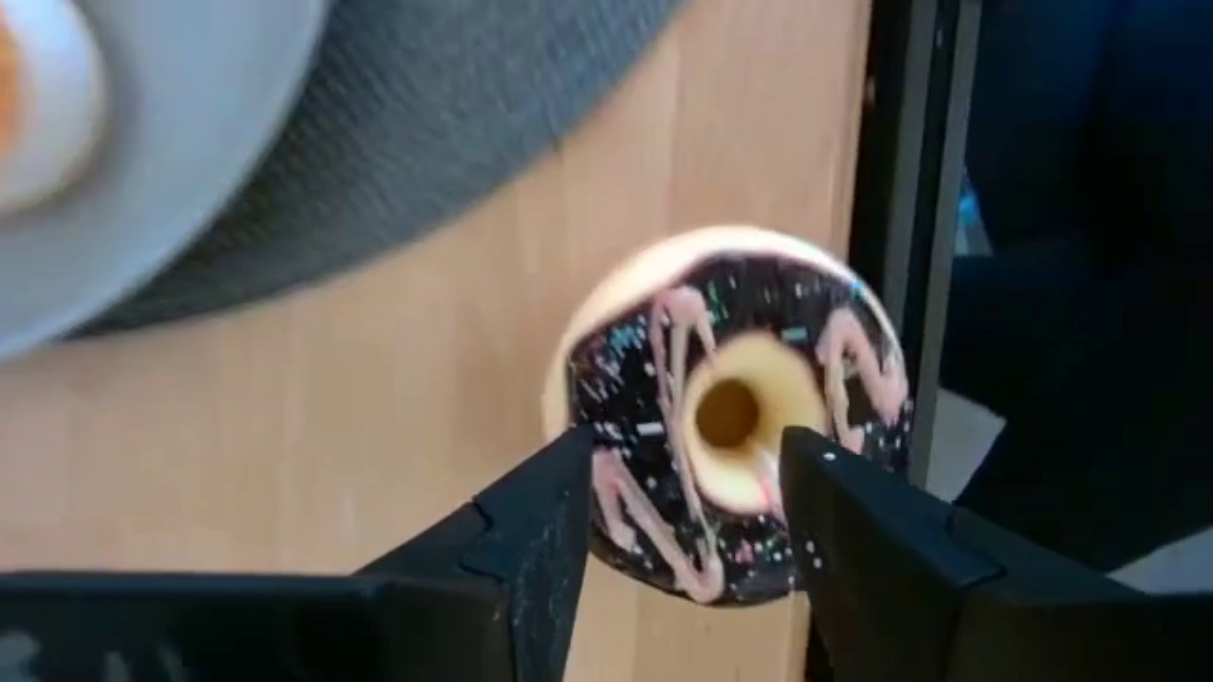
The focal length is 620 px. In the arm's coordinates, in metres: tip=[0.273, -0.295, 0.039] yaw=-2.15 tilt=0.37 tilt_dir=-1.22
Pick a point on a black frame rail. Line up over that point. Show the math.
Black frame rail: pixel (910, 226)
Where the gripper would land: (660, 449)
Gap right in the picture ≈ 0.072 m
Gap up in the picture ≈ 0.047 m
Picture right, in the arm's axes = (cos(yaw), sin(yaw)) = (cos(-2.15), sin(-2.15)) = (-0.547, -0.837)
Picture up, in the arm's axes = (-sin(yaw), cos(yaw)) = (0.837, -0.547)
Move = gap right · picture right + gap up · picture up = 0.072 · (-0.547, -0.837) + 0.047 · (0.837, -0.547) = (0.000, -0.086) m
Target = tip + move = (0.273, -0.295) + (0.000, -0.086) = (0.273, -0.381) m
Length of the move = √(0.000² + (-0.086)²) = 0.086 m
Lined up before moving (within 0.02 m)? 0.086 ≥ 0.02, so no
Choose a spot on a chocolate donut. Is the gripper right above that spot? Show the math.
Chocolate donut: pixel (730, 412)
Where the gripper would land: (660, 449)
Gap right in the picture ≈ 0.019 m
Gap up in the picture ≈ 0.005 m
Picture right, in the arm's axes = (cos(yaw), sin(yaw)) = (cos(-2.15), sin(-2.15)) = (-0.547, -0.837)
Picture up, in the arm's axes = (-sin(yaw), cos(yaw)) = (0.837, -0.547)
Move = gap right · picture right + gap up · picture up = 0.019 · (-0.547, -0.837) + 0.005 · (0.837, -0.547) = (-0.006, -0.019) m
Target = tip + move = (0.273, -0.295) + (-0.006, -0.019) = (0.267, -0.314) m
Length of the move = √((-0.006)² + (-0.019)²) = 0.01992 m
Lined up (within 0.02 m)? 0.01992 < 0.02, so yes
